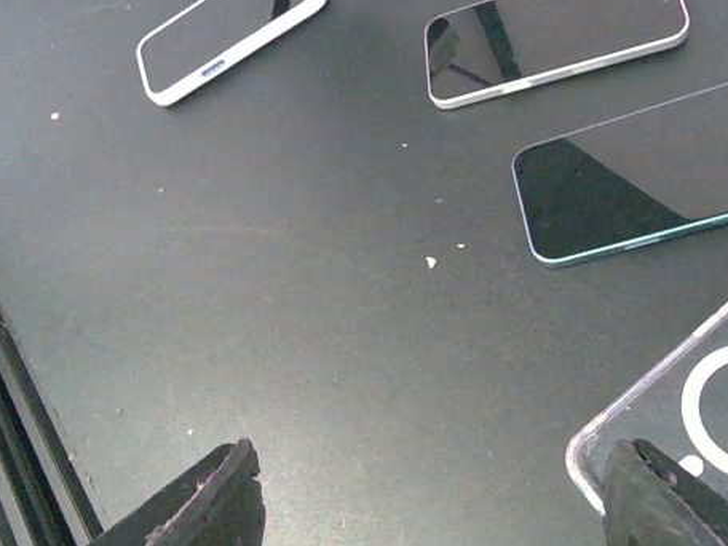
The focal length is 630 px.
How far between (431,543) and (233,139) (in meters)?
0.286

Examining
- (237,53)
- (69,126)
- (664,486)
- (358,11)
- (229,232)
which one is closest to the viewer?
(664,486)

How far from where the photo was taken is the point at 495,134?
1.135 feet

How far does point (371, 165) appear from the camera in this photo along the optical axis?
37.4 centimetres

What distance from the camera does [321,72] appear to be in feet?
1.383

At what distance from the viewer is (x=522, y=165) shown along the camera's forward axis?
0.326 meters

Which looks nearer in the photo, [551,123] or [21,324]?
[551,123]

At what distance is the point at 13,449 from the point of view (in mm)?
403

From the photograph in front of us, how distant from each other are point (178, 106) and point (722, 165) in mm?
366

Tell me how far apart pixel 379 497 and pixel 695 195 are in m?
0.206

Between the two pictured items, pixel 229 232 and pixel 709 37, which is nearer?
pixel 709 37

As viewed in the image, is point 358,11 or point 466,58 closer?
point 466,58

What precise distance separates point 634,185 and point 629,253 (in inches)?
1.35

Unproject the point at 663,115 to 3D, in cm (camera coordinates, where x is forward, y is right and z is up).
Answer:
(30.3, 15.2, 8.0)

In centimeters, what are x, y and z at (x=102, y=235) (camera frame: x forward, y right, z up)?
(44.6, -18.0, 2.6)

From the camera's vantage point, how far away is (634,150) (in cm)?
30.3

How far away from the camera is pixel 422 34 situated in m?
0.398

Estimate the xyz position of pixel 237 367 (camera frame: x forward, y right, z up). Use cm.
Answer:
(35.8, -7.0, -5.3)

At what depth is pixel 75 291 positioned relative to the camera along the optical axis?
0.435 metres

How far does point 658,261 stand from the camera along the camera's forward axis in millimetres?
283

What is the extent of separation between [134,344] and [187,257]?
0.201 feet

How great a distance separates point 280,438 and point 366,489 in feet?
0.184

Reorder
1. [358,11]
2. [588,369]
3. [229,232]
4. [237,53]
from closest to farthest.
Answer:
[588,369]
[229,232]
[358,11]
[237,53]
